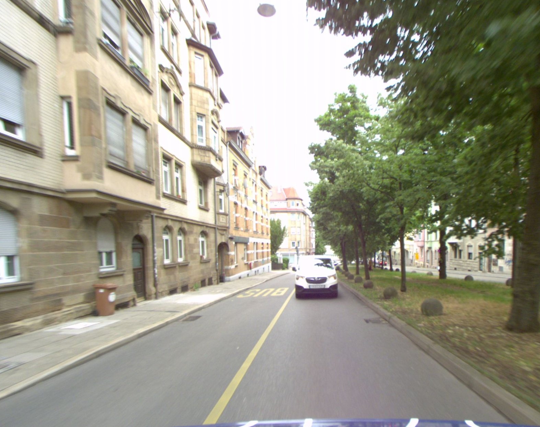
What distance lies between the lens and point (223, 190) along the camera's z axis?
22.8m

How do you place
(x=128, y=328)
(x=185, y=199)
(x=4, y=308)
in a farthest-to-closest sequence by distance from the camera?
(x=185, y=199) → (x=128, y=328) → (x=4, y=308)

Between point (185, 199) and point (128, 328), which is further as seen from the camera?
point (185, 199)

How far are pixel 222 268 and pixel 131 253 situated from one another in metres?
13.0

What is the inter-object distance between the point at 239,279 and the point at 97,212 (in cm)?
1809

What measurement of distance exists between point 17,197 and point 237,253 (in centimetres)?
2020

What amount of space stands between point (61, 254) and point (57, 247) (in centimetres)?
22

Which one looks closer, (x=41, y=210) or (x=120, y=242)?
(x=41, y=210)

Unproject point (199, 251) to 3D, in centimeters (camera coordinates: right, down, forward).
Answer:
(-388, 221, 1826)

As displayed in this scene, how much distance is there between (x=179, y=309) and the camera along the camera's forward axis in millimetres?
11208

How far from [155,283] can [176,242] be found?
281 centimetres

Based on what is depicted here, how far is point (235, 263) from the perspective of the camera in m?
25.8

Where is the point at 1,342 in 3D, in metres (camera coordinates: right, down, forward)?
(-5.40, 2.66, 6.77)

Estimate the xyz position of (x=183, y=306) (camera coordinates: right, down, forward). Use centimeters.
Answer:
(-318, 350, 1180)

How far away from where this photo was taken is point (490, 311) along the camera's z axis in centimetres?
771

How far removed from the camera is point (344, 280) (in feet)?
73.8

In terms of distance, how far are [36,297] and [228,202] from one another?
17.5 meters

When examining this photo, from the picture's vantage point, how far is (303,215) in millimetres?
76626

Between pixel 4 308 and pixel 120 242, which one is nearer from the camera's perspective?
pixel 4 308

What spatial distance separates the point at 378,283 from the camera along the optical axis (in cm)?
1862

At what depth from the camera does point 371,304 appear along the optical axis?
409 inches

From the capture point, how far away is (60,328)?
823 cm

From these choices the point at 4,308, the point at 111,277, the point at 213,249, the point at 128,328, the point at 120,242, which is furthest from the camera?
the point at 213,249
